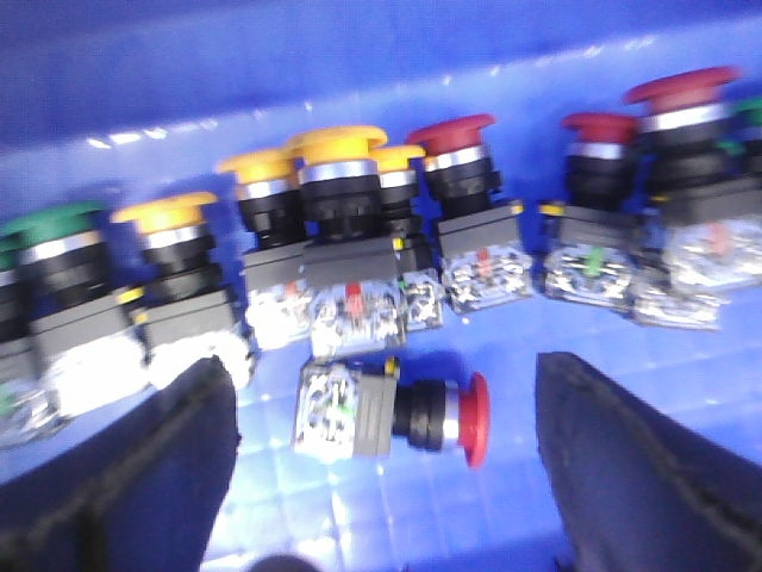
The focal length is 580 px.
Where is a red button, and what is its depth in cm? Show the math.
Pixel: (458, 134)
Edge pixels: (448, 120), (456, 150)
Size in the image = sqrt((456 - 448)^2 + (150 - 120)^2) = 31 px
Actual size: about 1.2 cm
Distance = focal length * actual size / size in the image = 580 * 1.2 / 31 = 22.5 cm
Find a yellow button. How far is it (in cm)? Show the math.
Pixel: (179, 211)
Edge pixels: (162, 199), (168, 229)
Size in the image = sqrt((168 - 162)^2 + (229 - 199)^2) = 31 px
Actual size: about 1.2 cm
Distance = focal length * actual size / size in the image = 580 * 1.2 / 31 = 22.5 cm
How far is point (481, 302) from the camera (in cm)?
23.6
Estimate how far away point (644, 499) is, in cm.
7.7
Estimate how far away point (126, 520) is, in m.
0.073
